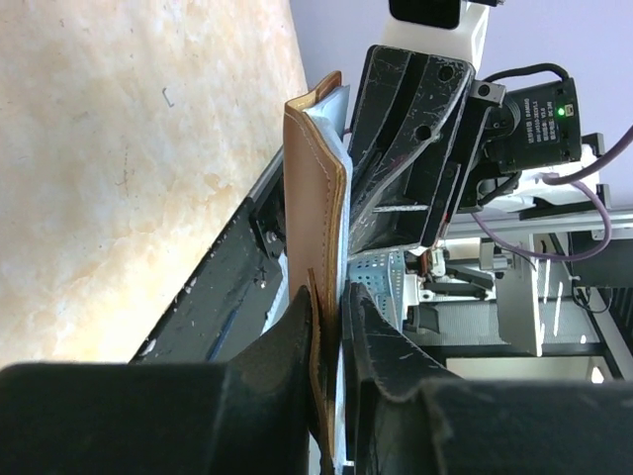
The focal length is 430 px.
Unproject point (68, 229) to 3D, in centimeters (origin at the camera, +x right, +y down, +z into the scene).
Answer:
(-13.2, -0.5, 23.2)

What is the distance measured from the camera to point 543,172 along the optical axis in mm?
417

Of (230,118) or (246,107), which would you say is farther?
(246,107)

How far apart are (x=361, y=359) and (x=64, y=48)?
0.247m

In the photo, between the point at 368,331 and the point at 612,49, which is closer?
the point at 368,331

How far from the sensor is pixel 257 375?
73 mm

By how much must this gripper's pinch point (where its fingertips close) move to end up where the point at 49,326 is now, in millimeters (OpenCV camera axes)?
(-139, 25, 68)

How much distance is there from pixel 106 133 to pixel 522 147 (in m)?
0.266

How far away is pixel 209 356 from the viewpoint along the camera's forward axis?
0.350 m

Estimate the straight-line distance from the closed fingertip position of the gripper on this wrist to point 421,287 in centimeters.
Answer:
144.3

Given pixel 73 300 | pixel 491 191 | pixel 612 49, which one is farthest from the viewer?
pixel 612 49

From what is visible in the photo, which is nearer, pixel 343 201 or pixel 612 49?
pixel 343 201

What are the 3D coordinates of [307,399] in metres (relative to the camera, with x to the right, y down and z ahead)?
(-0.002, 0.038, 0.099)

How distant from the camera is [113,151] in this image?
26.8 cm

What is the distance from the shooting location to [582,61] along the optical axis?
0.647 meters

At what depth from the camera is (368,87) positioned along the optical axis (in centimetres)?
22.5

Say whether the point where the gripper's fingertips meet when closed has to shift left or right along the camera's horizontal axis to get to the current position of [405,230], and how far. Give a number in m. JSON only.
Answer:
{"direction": "right", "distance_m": 0.045}

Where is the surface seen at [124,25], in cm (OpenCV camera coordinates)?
(-12.6, -14.0, 28.4)

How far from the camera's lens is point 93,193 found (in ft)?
0.822

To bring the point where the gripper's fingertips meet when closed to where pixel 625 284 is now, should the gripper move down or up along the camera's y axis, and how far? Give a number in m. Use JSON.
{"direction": "down", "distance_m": 0.082}

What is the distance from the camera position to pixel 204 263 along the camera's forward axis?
1.191 ft

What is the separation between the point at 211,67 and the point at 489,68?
485 millimetres

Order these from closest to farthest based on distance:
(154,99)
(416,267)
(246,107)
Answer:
(154,99)
(246,107)
(416,267)

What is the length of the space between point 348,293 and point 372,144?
107 mm

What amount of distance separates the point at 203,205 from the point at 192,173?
2.9cm

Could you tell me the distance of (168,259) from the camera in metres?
0.314

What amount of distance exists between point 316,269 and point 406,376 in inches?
2.22
